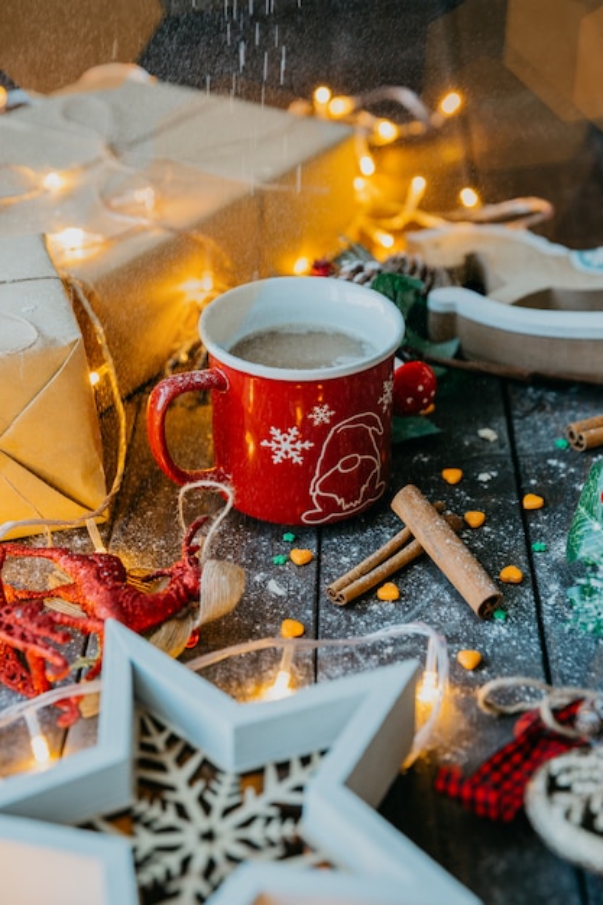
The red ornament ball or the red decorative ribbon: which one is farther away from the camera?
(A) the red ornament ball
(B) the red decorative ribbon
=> (A)
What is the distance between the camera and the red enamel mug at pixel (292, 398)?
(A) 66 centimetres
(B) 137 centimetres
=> (A)
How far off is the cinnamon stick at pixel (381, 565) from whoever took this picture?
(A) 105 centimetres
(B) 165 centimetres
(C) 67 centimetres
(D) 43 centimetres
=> (C)
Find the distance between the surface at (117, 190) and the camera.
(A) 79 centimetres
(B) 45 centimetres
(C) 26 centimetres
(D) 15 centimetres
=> (A)
